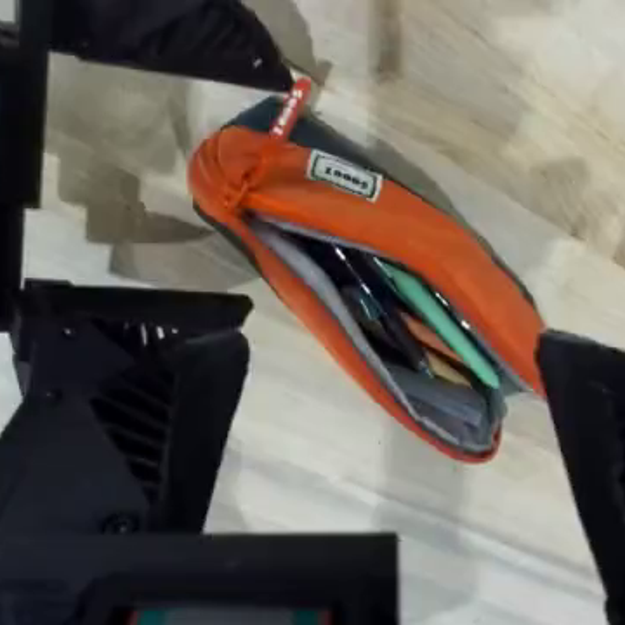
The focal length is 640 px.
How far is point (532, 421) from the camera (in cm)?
44.1
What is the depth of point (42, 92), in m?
0.192
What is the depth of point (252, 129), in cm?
31.7
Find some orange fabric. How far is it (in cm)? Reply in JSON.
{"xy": [443, 254], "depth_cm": 30.7}
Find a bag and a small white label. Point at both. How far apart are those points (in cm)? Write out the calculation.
Bag: pixel (393, 283), depth ~ 33.9 cm
Small white label: pixel (332, 171), depth ~ 31.0 cm
Offset in the image plane ~ 6.2 cm
Depth offset = 33.9 - 31.0 = 2.9 cm
Distance = sqrt(offset in the image plane**2 + depth offset**2) = sqrt(6.2**2 + 2.9**2) = 6.8 cm
